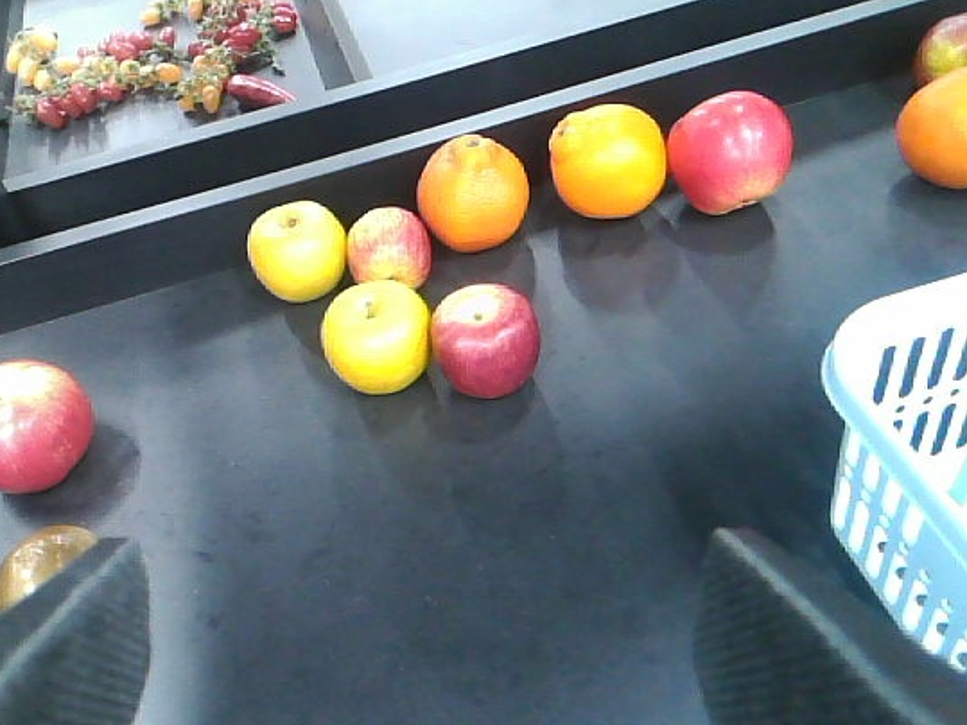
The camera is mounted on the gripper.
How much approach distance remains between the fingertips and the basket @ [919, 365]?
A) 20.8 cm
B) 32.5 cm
B)

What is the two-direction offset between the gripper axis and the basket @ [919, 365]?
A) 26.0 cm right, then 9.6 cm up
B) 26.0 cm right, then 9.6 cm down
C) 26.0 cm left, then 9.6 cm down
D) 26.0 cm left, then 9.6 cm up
B)

